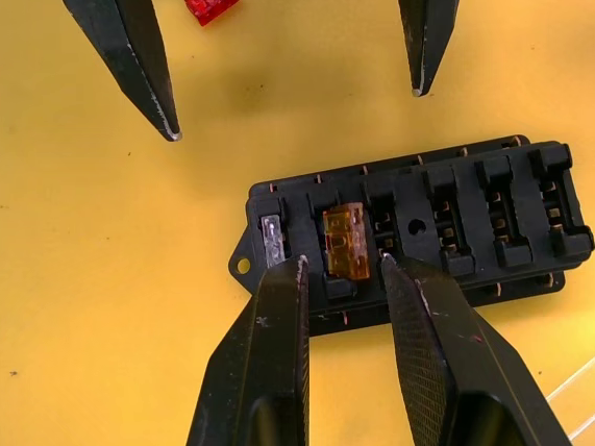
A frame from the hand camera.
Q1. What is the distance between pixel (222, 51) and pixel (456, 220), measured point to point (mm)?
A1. I'd say 98 mm.

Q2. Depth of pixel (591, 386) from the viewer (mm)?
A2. 118 mm.

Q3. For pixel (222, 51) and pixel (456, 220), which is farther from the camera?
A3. Pixel (222, 51) is deeper.

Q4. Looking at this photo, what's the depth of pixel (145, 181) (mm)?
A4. I'd estimate 140 mm.

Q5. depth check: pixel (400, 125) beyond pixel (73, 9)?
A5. Yes.

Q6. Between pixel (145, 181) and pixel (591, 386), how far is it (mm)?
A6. It comes to 154 mm.

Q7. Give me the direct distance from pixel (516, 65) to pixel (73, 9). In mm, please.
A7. 129 mm

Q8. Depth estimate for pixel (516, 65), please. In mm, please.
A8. It's about 134 mm away.

